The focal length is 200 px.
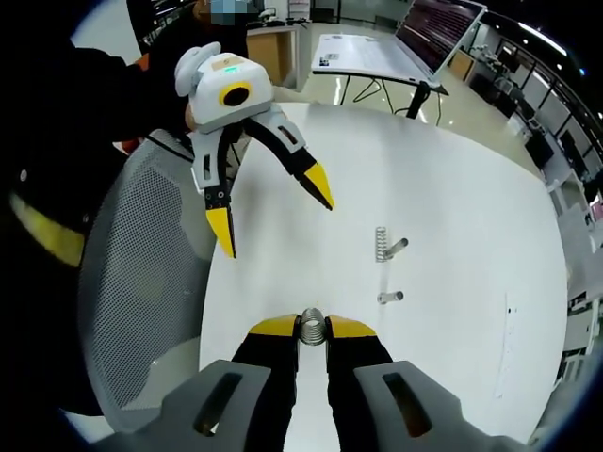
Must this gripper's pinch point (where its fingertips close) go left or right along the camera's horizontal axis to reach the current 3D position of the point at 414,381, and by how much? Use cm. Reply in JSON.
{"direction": "right", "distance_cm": 3.0}

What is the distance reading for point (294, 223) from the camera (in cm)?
30.7

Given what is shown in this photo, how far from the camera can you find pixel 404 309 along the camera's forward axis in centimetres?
25.5

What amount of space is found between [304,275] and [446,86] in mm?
3966

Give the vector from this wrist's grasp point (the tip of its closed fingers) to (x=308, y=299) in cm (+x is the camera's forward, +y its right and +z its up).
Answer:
(13.8, -0.5, -3.4)

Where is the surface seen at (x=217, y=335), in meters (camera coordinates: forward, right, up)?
(0.240, -0.135, -0.153)

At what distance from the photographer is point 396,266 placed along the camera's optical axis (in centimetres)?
28.1

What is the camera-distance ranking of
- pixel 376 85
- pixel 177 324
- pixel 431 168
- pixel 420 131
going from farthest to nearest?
pixel 376 85
pixel 420 131
pixel 431 168
pixel 177 324

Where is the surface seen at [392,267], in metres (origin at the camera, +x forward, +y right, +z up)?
(0.280, 0.125, -0.056)

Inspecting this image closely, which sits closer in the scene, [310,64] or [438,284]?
[438,284]

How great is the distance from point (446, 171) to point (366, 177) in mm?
207

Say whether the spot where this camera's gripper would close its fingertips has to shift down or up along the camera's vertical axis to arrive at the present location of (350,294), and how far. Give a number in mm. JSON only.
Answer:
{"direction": "down", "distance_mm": 28}

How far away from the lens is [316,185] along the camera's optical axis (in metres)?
0.194

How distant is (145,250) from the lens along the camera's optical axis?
207 mm

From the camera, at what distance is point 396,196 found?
1.077 ft

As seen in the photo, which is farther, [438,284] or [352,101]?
[352,101]

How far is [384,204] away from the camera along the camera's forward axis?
322 millimetres

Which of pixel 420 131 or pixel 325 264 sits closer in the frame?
pixel 325 264

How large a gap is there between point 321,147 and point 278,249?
0.719 feet

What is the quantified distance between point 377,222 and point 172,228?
0.319 m

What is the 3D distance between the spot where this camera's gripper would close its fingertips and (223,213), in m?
0.117

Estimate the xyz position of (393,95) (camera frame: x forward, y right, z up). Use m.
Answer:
(1.750, 0.954, 1.540)

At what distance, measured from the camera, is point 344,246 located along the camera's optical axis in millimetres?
294

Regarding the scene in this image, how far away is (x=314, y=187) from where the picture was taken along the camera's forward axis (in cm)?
19.6

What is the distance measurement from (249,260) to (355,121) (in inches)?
14.78

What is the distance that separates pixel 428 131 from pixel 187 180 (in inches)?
21.84

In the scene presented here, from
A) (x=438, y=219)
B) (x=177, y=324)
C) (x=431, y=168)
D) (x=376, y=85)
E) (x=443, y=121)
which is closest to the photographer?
(x=177, y=324)
